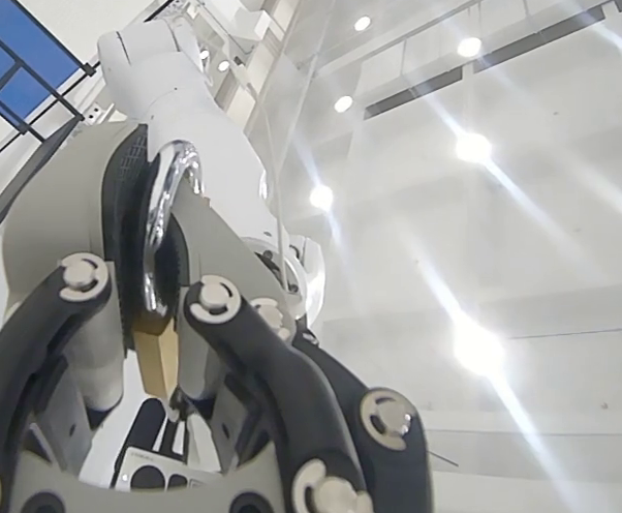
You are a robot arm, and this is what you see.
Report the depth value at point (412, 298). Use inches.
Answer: 338.9 inches
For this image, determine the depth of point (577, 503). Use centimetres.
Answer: 710.5 centimetres
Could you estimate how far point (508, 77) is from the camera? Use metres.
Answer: 8.559 metres
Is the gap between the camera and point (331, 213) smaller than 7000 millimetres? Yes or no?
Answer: No
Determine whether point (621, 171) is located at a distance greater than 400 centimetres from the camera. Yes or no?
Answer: Yes
